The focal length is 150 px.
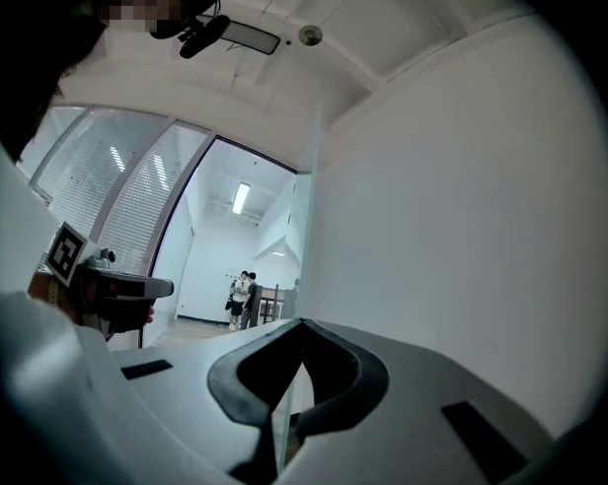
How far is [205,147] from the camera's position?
1014 mm

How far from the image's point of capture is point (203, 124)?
3.328 feet

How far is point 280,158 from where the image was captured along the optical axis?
4.620 feet

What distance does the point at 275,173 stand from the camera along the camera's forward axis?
323.4 centimetres

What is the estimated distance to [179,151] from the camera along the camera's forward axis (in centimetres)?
88.5

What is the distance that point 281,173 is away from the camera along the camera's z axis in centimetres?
322.2

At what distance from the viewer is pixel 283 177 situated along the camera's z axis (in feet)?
10.99

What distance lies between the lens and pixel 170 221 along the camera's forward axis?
0.82 meters

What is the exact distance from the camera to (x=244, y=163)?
118.25 inches
